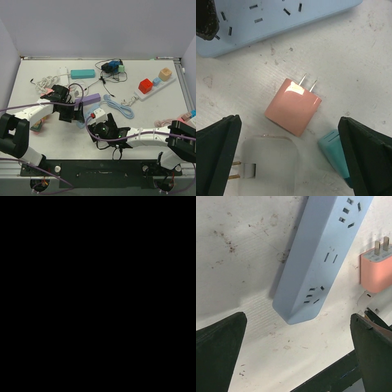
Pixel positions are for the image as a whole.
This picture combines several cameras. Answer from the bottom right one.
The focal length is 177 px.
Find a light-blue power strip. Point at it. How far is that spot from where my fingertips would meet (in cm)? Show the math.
Where the fingertips would meet: at (297, 316), depth ≈ 14.9 cm
Light-blue power strip: at (323, 257), depth ≈ 13.8 cm
Ahead = object depth - fingertip depth = 13.8 - 14.9 = -1.1 cm
Right of the fingertips ≈ 2.1 cm
Down from the fingertips ≈ -4.7 cm
Total distance = √(ahead² + right² + down²) = √((-1.1)² + 2.1² + (-4.7)²) = 5.3 cm
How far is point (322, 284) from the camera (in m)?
0.155
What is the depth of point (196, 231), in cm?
11.7
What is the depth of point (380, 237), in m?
0.201
